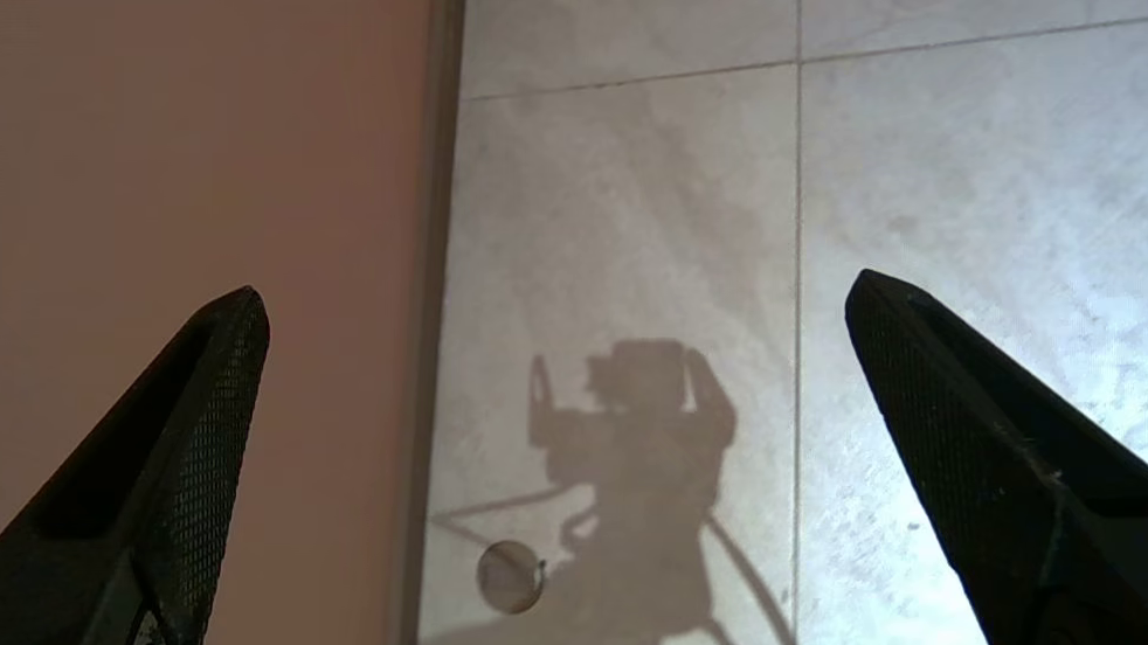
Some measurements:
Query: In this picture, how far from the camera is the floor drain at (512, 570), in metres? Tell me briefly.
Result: The range from the camera to the floor drain at (512, 570) is 0.665 metres.
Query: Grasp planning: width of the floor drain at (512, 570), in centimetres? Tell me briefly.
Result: The width of the floor drain at (512, 570) is 5.9 centimetres.
